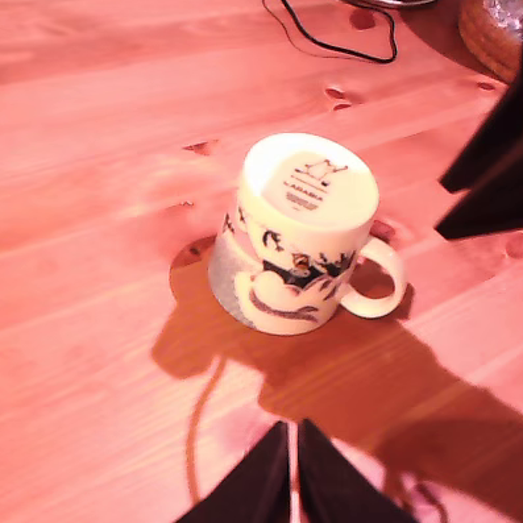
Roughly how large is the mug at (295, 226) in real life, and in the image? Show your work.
Physical size ≈ 10.9 cm
Endpoints: (276, 134), (317, 327)
Apparent size = √((317 − 276)² + (327 − 134)²) = 197 px
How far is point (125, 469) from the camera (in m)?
0.27
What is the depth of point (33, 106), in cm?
40.2
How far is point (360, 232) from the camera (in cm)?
29.4
